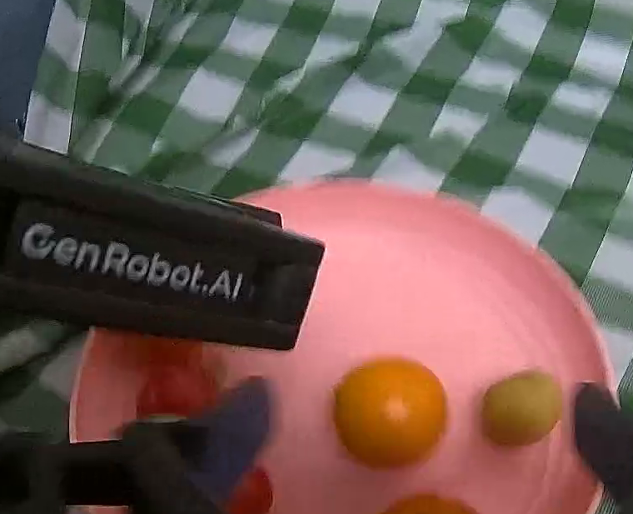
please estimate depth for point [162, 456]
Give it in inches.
Approximately 3.5 inches.

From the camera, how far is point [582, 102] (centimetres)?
Approximately 35.0 centimetres.

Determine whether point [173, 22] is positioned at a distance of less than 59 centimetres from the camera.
Yes.

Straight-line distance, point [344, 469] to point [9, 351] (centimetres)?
Approximately 15.9 centimetres.

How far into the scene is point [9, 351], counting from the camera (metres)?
Approximately 0.258 metres.

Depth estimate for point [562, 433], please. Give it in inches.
Approximately 8.1 inches.

